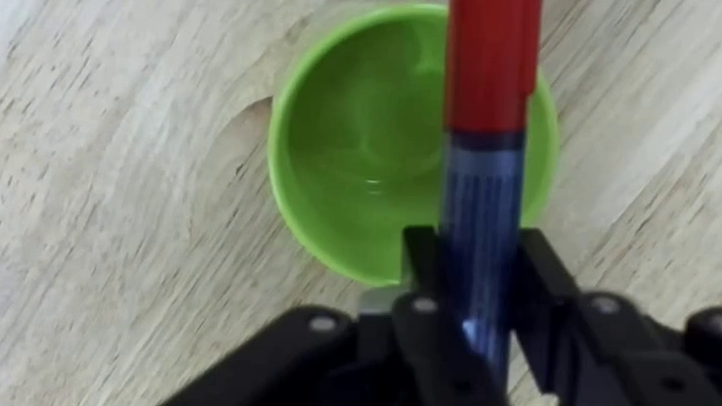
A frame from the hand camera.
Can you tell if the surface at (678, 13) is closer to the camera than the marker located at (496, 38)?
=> no
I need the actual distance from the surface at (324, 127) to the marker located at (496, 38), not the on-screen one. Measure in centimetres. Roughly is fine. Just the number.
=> 15
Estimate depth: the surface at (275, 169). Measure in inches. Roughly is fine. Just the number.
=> 8
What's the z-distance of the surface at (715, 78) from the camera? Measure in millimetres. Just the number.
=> 310
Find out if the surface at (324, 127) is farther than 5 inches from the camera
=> yes
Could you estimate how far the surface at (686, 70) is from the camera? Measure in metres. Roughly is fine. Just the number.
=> 0.31
